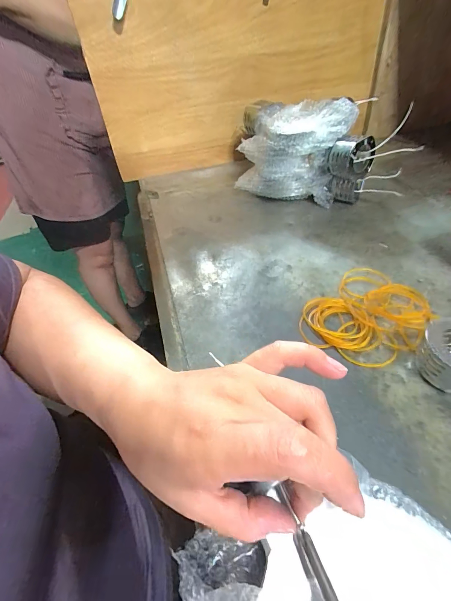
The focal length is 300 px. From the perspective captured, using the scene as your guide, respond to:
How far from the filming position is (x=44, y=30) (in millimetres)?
629

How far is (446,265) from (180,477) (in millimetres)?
370

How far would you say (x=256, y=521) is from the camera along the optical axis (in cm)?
15.0

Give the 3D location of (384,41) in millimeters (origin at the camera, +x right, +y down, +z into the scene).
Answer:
(296, -482, 555)

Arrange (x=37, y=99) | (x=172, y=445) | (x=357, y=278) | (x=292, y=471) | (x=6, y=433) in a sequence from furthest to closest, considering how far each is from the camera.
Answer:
(x=37, y=99), (x=357, y=278), (x=6, y=433), (x=172, y=445), (x=292, y=471)

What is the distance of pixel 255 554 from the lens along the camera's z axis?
6.71 inches

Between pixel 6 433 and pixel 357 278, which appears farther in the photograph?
pixel 357 278

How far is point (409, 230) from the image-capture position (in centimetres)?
40.6

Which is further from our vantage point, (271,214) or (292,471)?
(271,214)

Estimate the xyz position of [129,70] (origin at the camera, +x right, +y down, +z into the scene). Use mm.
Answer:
(-164, -393, 509)

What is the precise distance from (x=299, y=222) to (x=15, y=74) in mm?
795

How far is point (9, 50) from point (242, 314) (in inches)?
34.47

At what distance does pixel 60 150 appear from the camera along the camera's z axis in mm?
805

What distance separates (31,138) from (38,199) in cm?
15.7

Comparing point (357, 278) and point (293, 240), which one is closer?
point (357, 278)

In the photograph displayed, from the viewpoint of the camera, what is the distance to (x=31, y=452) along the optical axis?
17.6 centimetres

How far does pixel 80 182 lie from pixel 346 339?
0.88m

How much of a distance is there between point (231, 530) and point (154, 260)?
1.073 ft

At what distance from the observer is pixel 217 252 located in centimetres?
41.0

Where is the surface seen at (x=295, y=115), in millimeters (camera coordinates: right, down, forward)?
(109, -288, 465)

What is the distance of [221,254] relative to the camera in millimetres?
404

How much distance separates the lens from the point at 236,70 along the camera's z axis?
551 mm

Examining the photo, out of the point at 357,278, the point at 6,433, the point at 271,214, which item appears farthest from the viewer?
the point at 271,214
